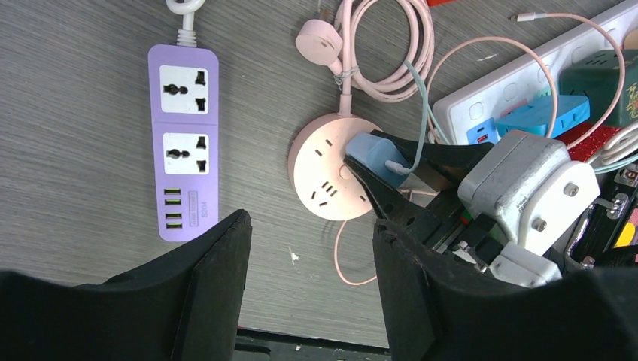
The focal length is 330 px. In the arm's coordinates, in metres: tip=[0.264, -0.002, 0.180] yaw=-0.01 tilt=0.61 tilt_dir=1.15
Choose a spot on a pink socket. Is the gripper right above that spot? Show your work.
Pink socket: at (323, 169)
Where the gripper would land: (264, 146)
Error right in the picture ≈ 0.049 m
Error up in the picture ≈ -0.019 m
Picture right, in the arm's axes = (cos(yaw), sin(yaw)) = (cos(-0.01), sin(-0.01)) = (1.000, -0.010)
Picture up, in the arm's axes = (-sin(yaw), cos(yaw)) = (0.010, 1.000)
Move = error right * picture right + error up * picture up = 0.049 * (1.000, -0.010) + (-0.019) * (0.010, 1.000) = (0.049, -0.019) m
New position = tip + move = (0.264, -0.002) + (0.049, -0.019) = (0.313, -0.021) m
Distance to move = sqrt(0.049^2 + (-0.019)^2) = 0.053 m
Lined up (within 0.02 m)? 0.053 >= 0.02, so no
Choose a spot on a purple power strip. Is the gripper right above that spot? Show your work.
Purple power strip: at (183, 139)
Where the gripper would land: (264, 146)
Error right in the picture ≈ -0.067 m
Error up in the picture ≈ 0.015 m
Picture right, in the arm's axes = (cos(yaw), sin(yaw)) = (cos(-0.01), sin(-0.01)) = (1.000, -0.010)
Picture up, in the arm's axes = (-sin(yaw), cos(yaw)) = (0.010, 1.000)
Move = error right * picture right + error up * picture up = -0.067 * (1.000, -0.010) + 0.015 * (0.010, 1.000) = (-0.067, 0.016) m
New position = tip + move = (0.264, -0.002) + (-0.067, 0.016) = (0.197, 0.014) m
Distance to move = sqrt((-0.067)^2 + 0.016^2) = 0.069 m
Lined up (within 0.02 m)? 0.069 >= 0.02, so no
